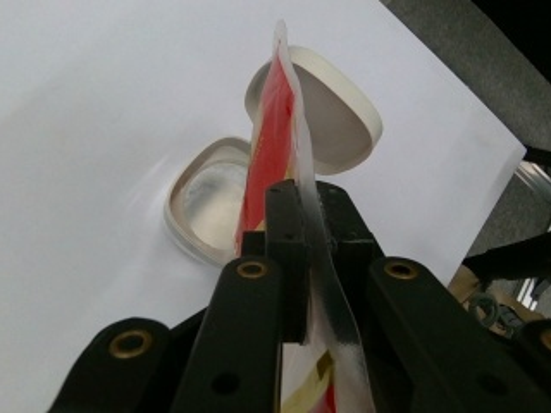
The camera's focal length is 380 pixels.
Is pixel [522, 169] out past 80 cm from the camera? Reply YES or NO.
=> YES
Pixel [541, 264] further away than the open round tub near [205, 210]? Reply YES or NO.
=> YES
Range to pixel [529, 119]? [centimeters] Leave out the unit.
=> 135.8
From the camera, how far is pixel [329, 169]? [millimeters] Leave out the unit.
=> 226
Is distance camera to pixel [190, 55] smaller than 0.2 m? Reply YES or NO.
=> NO
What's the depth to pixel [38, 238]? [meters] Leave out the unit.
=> 0.284
